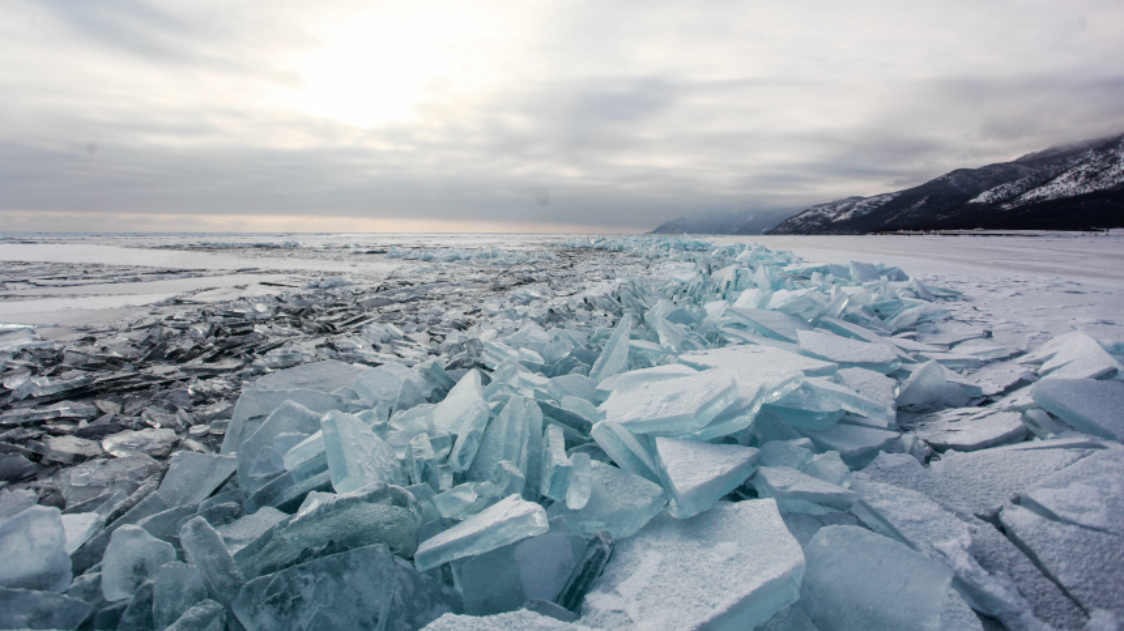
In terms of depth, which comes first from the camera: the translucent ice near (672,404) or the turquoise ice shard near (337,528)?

I'd say the turquoise ice shard.

